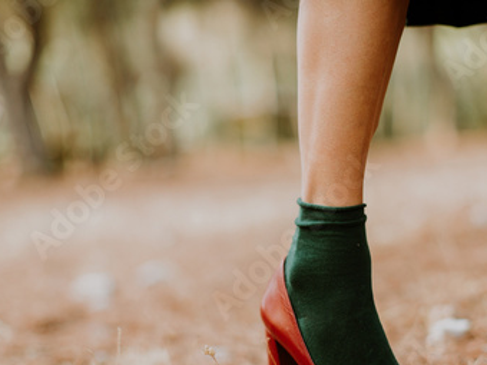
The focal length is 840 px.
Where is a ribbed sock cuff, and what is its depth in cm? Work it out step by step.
Location: (330, 215)
Edge pixels: (298, 215), (365, 216)
Apparent size = sqrt((365 - 298)^2 + (216 - 215)^2) = 67 px
Real size: about 7.0 cm
Depth = focal length * real size / apparent size = 840 * 7.0 / 67 = 87.8 cm
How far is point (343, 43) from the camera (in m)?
0.861
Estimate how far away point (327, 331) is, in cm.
88.5
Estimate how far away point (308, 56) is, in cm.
88.2
